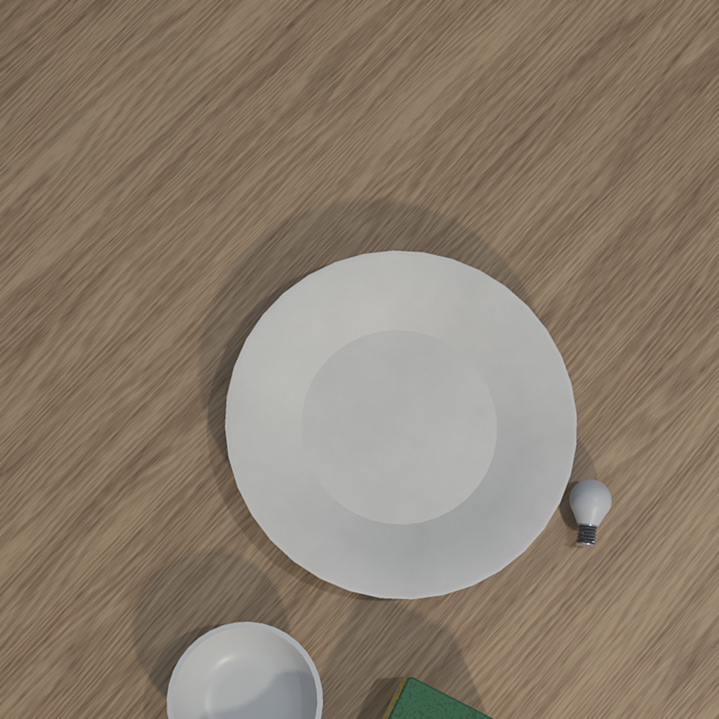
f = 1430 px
The distance separating the plate at pixel x=400, y=425 and the bulb at pixel x=589, y=509 is roughly 4.7 inches.
In camera coordinates, the bulb at pixel x=589, y=509 has a depth of 32.1 inches.
From the lens, the surface at x=437, y=291 is about 33.3 inches away.
